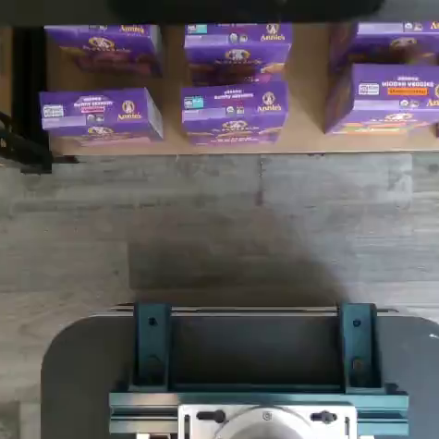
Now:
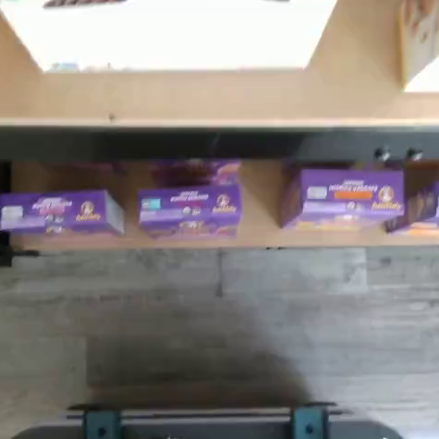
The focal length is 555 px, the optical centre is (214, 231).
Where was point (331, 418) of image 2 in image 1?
[379, 314]
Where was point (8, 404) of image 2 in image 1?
[55, 305]
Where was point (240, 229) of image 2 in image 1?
[282, 135]
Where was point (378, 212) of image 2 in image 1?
[434, 109]
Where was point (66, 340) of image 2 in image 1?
[107, 245]
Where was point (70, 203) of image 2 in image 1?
[111, 102]
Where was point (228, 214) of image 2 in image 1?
[274, 114]
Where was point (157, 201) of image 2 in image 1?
[200, 99]
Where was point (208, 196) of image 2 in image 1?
[253, 94]
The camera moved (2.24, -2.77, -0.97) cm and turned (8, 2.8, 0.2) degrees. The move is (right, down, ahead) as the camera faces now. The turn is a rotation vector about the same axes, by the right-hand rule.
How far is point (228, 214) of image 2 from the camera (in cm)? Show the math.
In image 1: (274, 114)
Lens distortion: small
Without the rotation = (274, 114) rotated by (-8, -2.8, -0.2) degrees = (245, 193)
Parallax in y = 193 - 214 = -21 px
Pixels from centre = 193 - 231 = -38 px
Depth = (focal length * move down - pixels from centre * move ahead) / parallax = (555 * (-2.77) - (-38) * (-0.97)) / (-21) = (-1537.35 - 36.86) / (-21) = -1574.21 / (-21) = 75.0 cm
